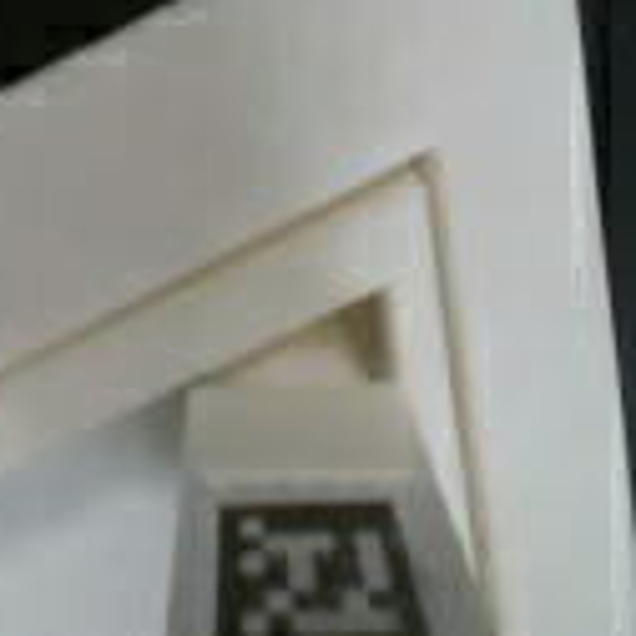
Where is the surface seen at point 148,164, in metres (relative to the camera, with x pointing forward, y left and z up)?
(0.105, 0.023, 0.012)

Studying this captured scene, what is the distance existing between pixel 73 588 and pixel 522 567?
0.248 feet

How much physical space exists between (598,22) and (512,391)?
0.044m

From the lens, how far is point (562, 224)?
111 mm

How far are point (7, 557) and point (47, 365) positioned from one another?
0.130ft

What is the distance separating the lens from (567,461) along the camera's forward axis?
11.6 centimetres

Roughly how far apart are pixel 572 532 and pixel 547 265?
0.023 metres

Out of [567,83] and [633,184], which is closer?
[567,83]

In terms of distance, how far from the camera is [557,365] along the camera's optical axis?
4.49 inches

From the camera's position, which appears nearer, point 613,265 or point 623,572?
point 623,572

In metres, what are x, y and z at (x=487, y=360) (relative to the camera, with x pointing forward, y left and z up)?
(0.113, -0.023, -0.003)

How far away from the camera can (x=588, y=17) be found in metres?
0.135

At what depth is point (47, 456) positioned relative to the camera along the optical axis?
5.30 inches

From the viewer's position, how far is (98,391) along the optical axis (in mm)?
108

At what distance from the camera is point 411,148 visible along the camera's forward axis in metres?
0.108

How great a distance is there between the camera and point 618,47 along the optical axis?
136mm

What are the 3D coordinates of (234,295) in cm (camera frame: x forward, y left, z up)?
(10.8, 1.1, 0.2)

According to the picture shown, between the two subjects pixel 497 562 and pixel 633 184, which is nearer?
pixel 497 562

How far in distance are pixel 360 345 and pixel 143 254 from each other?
0.133 feet

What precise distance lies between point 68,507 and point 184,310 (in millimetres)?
43

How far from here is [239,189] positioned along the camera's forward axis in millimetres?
107
